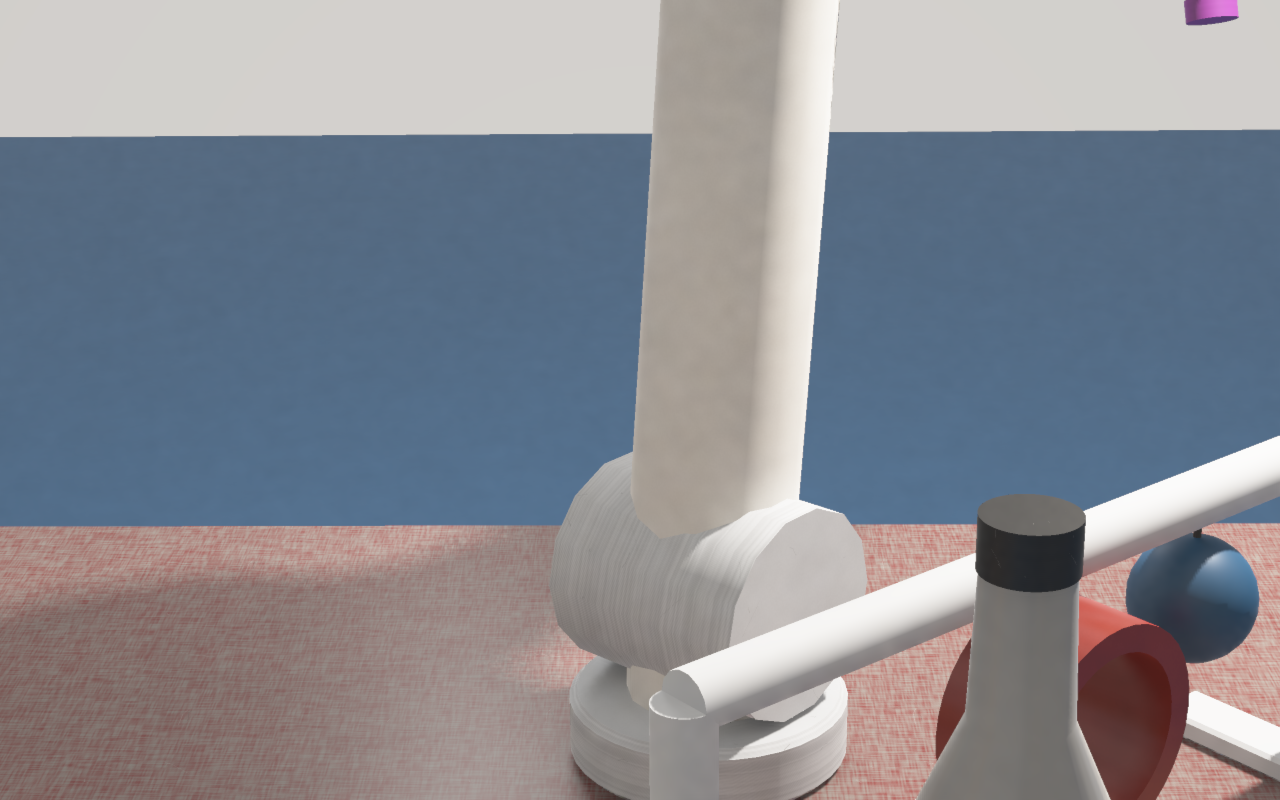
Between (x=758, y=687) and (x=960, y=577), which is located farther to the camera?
(x=960, y=577)

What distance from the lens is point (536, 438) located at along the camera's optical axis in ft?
11.003

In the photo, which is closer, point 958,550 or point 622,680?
point 622,680

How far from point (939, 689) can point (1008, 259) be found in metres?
3.105

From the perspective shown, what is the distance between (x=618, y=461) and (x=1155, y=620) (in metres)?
0.278

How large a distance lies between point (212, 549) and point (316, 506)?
5.816 ft

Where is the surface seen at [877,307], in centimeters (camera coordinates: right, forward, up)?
(41.7, 393.7, 16.2)

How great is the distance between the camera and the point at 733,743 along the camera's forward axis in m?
1.051

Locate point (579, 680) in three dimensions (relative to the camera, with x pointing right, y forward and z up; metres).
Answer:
(-0.030, 1.112, -0.139)

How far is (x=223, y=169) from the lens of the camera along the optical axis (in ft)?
16.117

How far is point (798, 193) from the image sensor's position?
3.298ft

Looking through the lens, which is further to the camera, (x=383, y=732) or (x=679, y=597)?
(x=383, y=732)

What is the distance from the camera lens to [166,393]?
140.04 inches

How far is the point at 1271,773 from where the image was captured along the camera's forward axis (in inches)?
42.58

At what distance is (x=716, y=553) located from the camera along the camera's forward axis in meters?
1.028

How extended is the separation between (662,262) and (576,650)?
286 millimetres

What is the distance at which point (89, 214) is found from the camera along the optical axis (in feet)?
15.003
